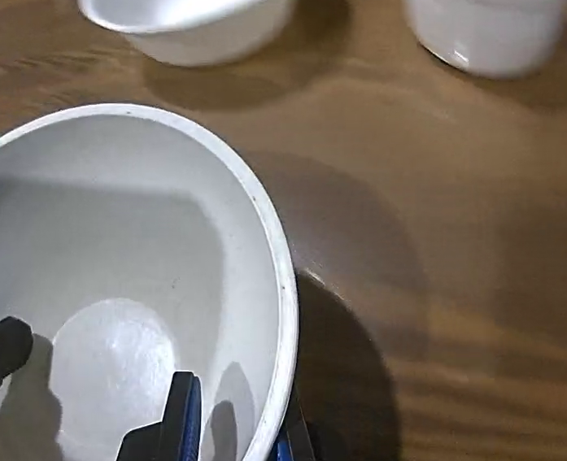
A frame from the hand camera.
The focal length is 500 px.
Query: How distant is the point at [337, 325] from the point at [80, 206]?
1. 21.3 cm
2. 9.9 cm
Result: 2
Query: The point at [314, 449] is how far from the camera?
1. 8.9 cm
2. 5.8 cm
3. 3.8 cm
4. 13.7 cm
Result: 1
Query: What is the distance between the point at [81, 278] and the point at [310, 440], measured point to point?
1. 11.2 cm
2. 5.4 cm
Result: 1
Query: Is the camera more than 7.8 cm away from the point at [337, 325]?
1. No
2. Yes
Result: 2
Query: Please verify whether the lens is less than 7.7 cm from the point at [81, 278].
1. Yes
2. No
Result: 2
